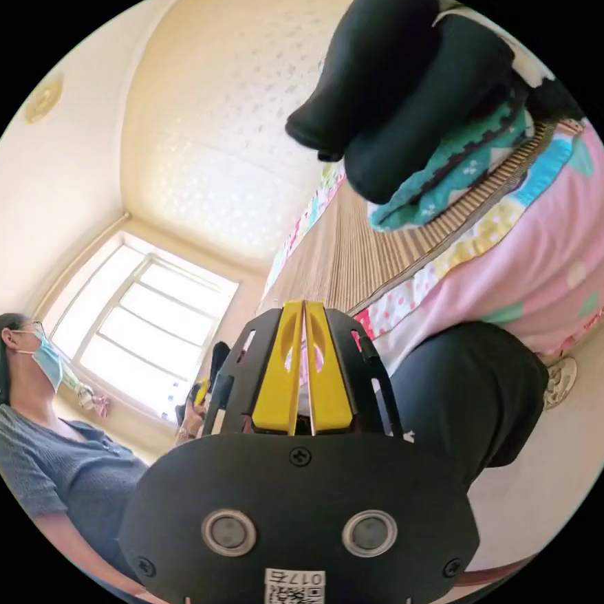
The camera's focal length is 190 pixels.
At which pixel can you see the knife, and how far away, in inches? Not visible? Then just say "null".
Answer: null
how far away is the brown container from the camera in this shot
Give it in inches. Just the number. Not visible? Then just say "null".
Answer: null
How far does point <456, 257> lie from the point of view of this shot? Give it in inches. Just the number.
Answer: 5.5
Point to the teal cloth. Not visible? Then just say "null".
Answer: <451, 177>
